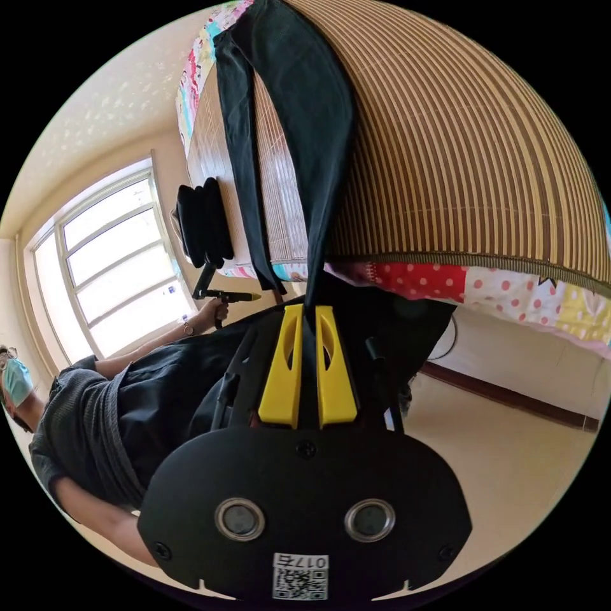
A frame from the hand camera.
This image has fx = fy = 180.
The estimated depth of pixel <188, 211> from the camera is 42.8 centimeters.
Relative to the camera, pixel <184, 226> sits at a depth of 44.5 centimeters.
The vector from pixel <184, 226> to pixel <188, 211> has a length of 4.9 centimeters.
